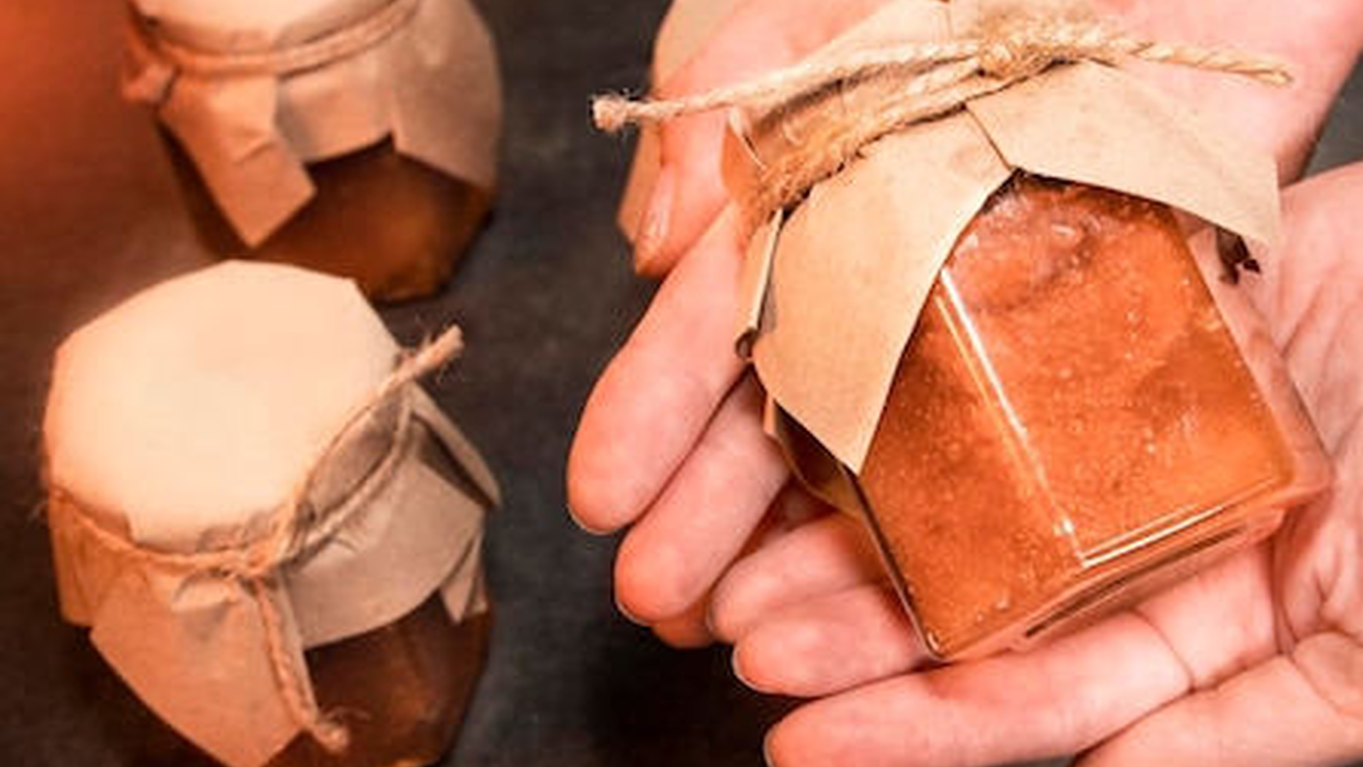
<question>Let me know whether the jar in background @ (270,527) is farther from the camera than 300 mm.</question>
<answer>yes</answer>
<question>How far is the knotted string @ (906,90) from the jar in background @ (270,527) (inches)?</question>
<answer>5 in or so.</answer>
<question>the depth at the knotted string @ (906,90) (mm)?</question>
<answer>421 mm.</answer>
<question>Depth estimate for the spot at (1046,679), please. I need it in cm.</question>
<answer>About 45 cm from the camera.</answer>
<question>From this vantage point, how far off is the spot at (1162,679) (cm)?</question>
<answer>Around 45 cm.</answer>
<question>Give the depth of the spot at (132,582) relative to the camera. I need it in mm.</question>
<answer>About 478 mm from the camera.</answer>
